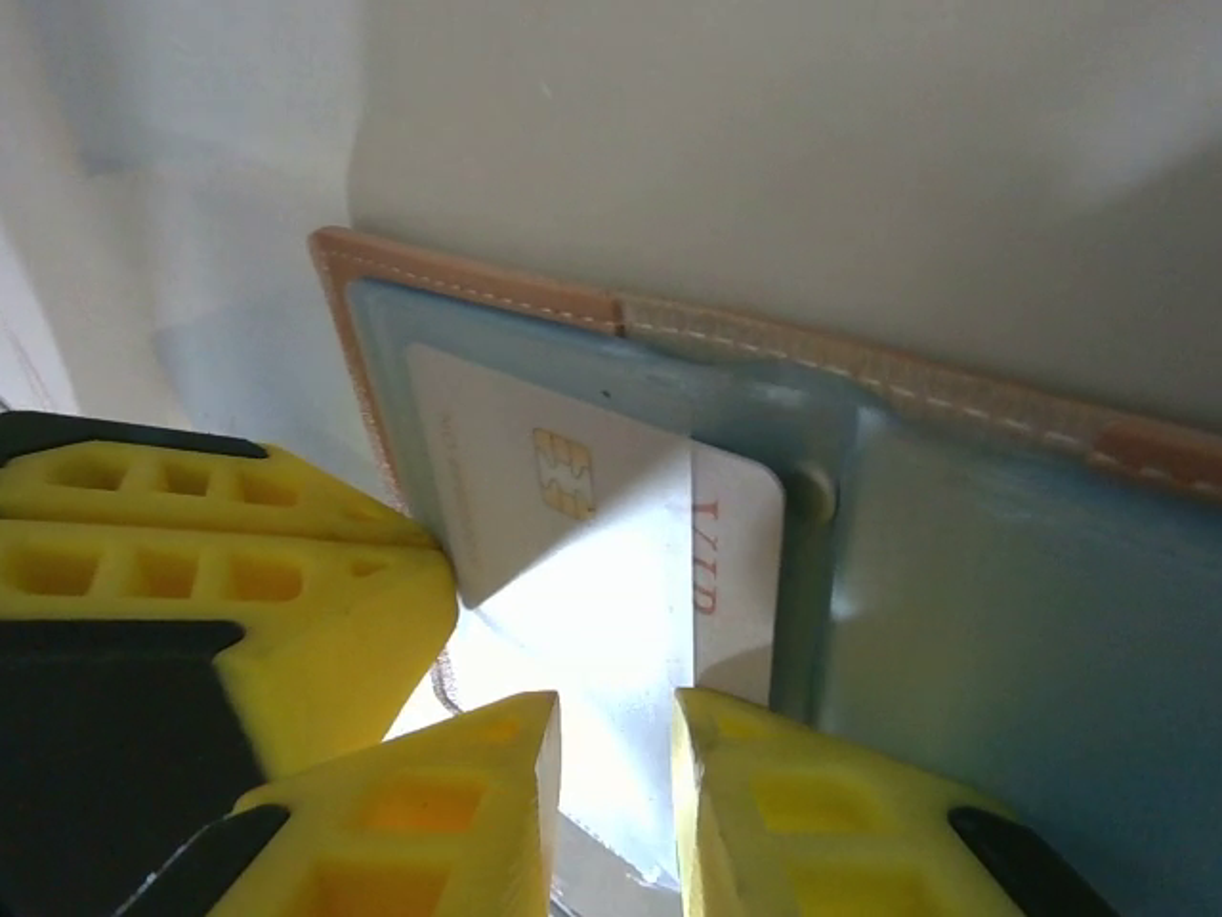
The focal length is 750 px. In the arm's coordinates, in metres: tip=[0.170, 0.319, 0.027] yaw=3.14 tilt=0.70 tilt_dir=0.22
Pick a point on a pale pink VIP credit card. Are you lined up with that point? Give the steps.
Pale pink VIP credit card: pixel (736, 491)
Spot straight below the gripper: (647, 697)
Error right in the image ≈ 0.009 m
Error up in the image ≈ 0.038 m
Image right, in the arm's axes = (cos(yaw), sin(yaw)) = (cos(3.14), sin(3.14)) = (-1.000, 0.002)
Image up, in the arm's axes = (-sin(yaw), cos(yaw)) = (-0.002, -1.000)
Move = error right * image right + error up * image up = 0.009 * (-1.000, 0.002) + 0.038 * (-0.002, -1.000) = (-0.009, -0.038) m
Target = tip + move = (0.170, 0.319) + (-0.009, -0.038) = (0.161, 0.281) m
Length of the move = sqrt((-0.009)^2 + (-0.038)^2) = 0.039 m
Lined up (within 0.02 m)? 0.039 >= 0.02, so no
